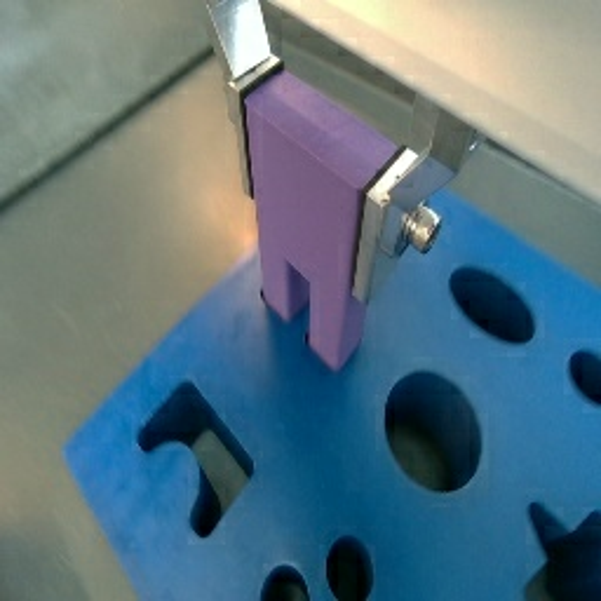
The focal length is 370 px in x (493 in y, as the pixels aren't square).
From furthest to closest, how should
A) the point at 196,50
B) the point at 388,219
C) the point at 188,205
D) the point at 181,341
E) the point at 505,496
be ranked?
the point at 196,50 → the point at 188,205 → the point at 181,341 → the point at 505,496 → the point at 388,219

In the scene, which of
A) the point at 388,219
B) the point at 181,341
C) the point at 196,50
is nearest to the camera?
the point at 388,219

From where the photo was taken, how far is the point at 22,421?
220 millimetres

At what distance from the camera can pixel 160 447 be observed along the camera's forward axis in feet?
0.528

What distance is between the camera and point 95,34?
0.339m

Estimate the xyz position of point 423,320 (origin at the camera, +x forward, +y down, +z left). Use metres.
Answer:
(0.187, 0.008, -0.066)

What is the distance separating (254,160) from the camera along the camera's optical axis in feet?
0.462

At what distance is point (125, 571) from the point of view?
140 mm

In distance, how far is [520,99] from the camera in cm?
6.4

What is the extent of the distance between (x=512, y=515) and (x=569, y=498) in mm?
25

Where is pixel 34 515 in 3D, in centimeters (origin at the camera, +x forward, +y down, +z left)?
(19.6, 8.7, 14.1)

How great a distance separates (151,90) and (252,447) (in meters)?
0.317

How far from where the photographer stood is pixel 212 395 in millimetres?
172

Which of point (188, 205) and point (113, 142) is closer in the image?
point (188, 205)

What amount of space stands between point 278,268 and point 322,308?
0.089 ft

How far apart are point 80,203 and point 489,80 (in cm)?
31.8

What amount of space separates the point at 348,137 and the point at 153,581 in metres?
0.140

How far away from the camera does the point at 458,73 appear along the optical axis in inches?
2.70

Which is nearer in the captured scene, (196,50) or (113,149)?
(113,149)

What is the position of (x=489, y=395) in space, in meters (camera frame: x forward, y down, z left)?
(0.168, 0.033, -0.090)

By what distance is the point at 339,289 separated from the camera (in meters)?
0.139

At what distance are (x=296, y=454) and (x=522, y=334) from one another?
13.2 cm
